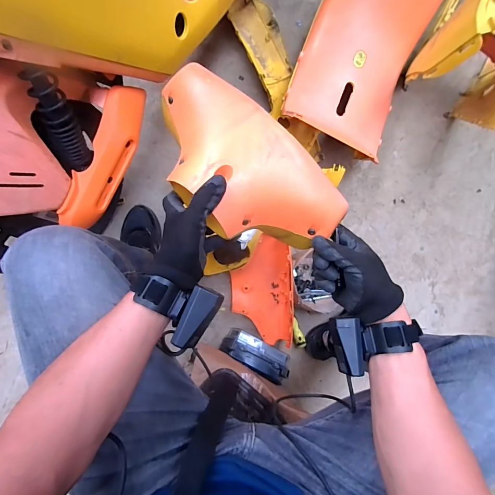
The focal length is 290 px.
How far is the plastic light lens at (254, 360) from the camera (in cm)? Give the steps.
Edge pixels: (225, 336), (288, 375)
Actual size ≈ 19.7 cm
Size in the image = √((288 - 225)² + (375 - 336)²) = 74 px
Depth = focal length · actual size / size in the image = 290 · 19.7 / 74 = 77.2 cm
